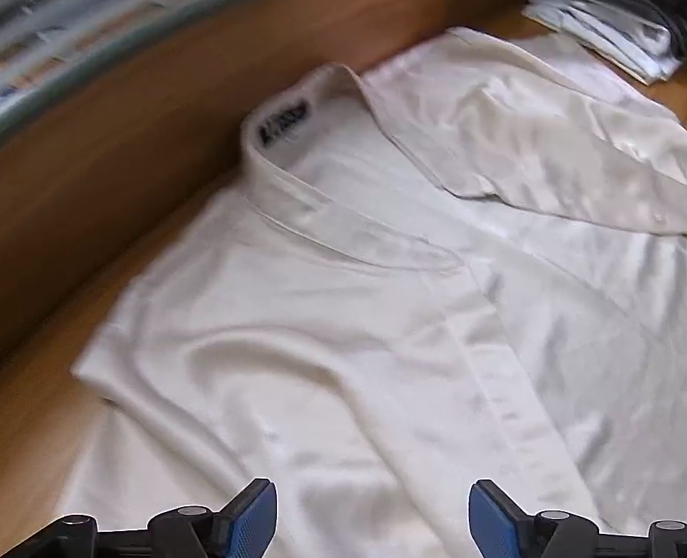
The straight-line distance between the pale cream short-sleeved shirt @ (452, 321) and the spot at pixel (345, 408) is 83mm.
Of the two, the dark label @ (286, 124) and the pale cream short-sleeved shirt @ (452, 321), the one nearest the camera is the pale cream short-sleeved shirt.
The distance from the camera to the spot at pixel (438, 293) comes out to 317mm.
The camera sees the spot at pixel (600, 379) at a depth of 286mm.
